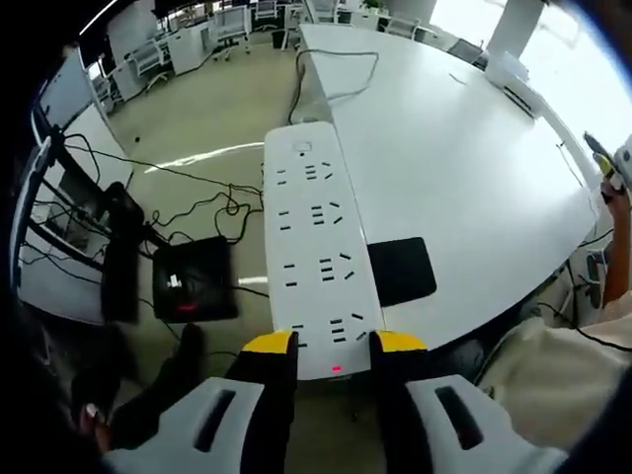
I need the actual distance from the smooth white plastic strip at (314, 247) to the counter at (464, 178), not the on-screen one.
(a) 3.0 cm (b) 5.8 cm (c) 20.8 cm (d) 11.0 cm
(c)
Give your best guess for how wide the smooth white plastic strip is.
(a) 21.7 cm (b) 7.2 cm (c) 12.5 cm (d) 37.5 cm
(b)
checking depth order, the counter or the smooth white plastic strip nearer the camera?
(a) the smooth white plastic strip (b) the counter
(a)
